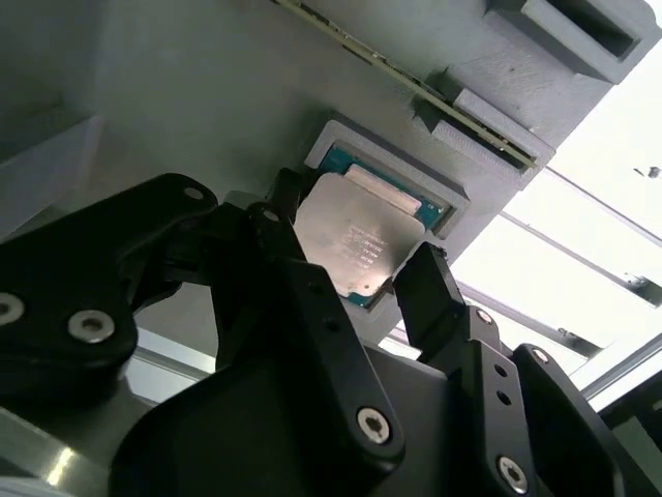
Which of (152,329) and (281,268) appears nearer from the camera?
(281,268)

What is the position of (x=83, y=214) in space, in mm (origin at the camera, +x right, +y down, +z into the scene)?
(-48, -6, 79)

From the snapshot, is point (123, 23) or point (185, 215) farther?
point (123, 23)

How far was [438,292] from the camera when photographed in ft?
0.43

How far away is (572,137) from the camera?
0.15 m

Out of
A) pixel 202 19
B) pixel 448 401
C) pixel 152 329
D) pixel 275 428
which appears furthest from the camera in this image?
pixel 152 329

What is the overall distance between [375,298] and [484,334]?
0.06 meters

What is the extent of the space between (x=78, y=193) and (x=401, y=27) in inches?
5.19

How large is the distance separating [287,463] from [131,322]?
3.2 centimetres

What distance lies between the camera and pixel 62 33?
127mm

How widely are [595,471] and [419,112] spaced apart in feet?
0.35

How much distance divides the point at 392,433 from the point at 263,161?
0.11 metres

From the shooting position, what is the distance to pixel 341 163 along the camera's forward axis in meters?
0.14

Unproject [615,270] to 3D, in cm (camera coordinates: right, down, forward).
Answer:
(12.6, 1.1, 17.8)

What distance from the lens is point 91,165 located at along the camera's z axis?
0.15 m

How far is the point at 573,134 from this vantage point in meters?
0.15

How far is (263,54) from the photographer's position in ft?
0.42

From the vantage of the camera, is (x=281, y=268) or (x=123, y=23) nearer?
(x=281, y=268)

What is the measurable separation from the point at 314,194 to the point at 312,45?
0.05m

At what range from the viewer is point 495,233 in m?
0.17

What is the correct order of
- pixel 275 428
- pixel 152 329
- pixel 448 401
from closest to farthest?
pixel 275 428 < pixel 448 401 < pixel 152 329

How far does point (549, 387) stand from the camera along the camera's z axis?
0.326ft

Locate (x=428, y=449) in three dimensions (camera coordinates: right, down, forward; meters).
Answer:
(0.017, 0.035, 0.070)
